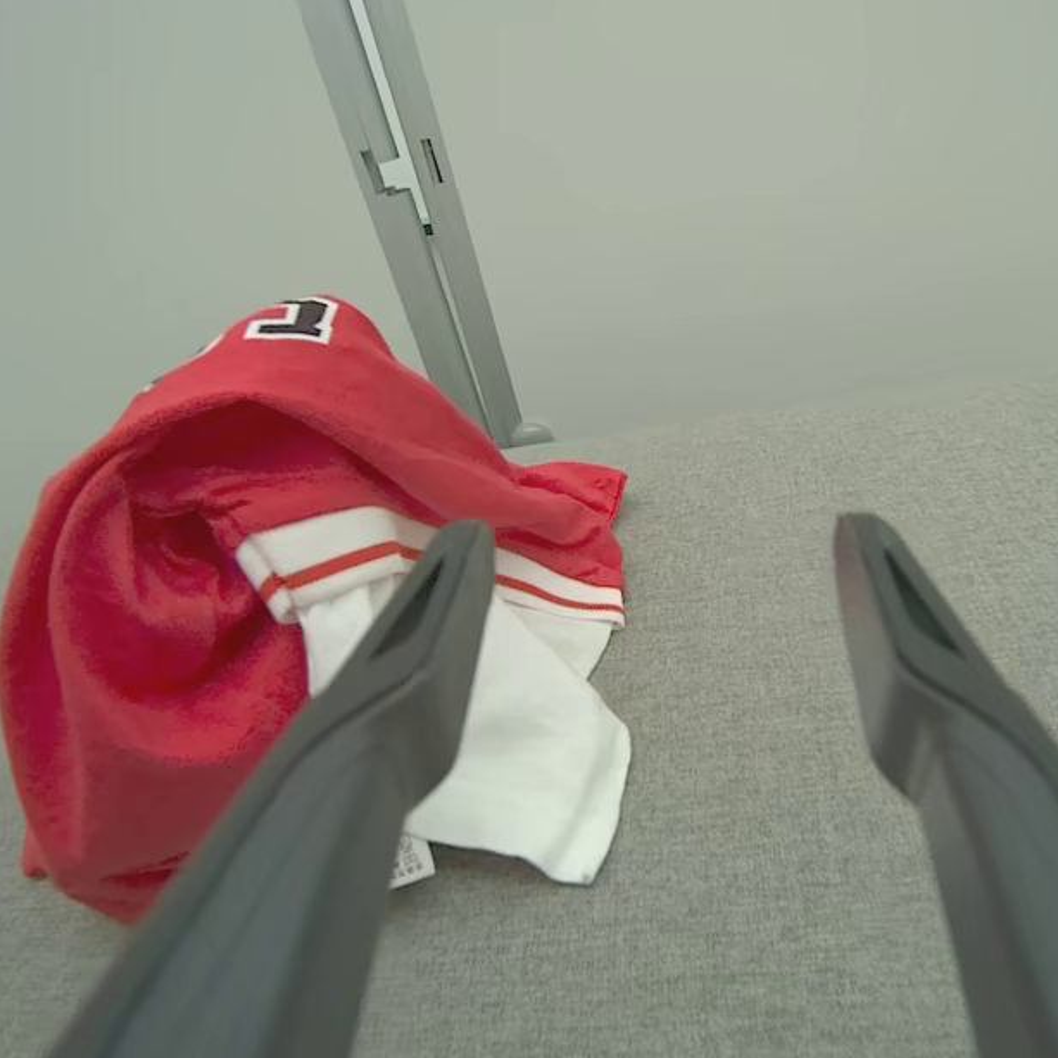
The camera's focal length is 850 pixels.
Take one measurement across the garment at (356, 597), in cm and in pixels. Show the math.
Physical span ≈ 19.0 cm
Endpoints: (0, 628), (624, 574)
Apparent span = √((624 - 0)² + (628 - 574)²) = 626 px
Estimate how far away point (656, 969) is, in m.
0.20
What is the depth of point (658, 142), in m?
0.68
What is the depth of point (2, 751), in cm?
30.7
